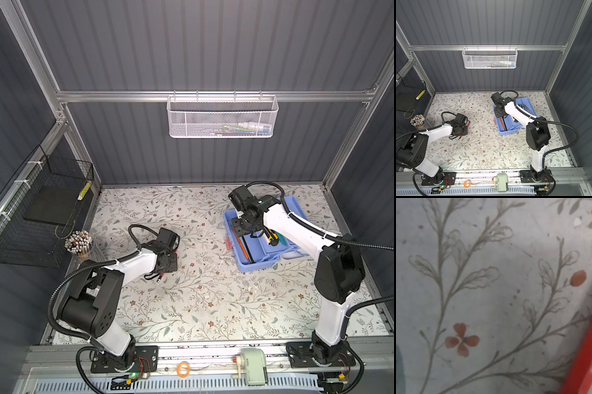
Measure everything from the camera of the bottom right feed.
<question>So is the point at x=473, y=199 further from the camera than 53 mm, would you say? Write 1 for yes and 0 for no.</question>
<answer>1</answer>
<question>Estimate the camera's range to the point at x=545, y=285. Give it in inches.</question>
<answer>The camera is 3.5 in from the point at x=545, y=285.</answer>
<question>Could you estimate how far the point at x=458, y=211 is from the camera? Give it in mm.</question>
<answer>97 mm.</answer>
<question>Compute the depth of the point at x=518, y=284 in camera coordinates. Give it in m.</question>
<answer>0.093 m or so.</answer>
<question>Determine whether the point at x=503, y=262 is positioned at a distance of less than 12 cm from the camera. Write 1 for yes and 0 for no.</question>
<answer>1</answer>
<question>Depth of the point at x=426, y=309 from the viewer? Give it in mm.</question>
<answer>105 mm.</answer>
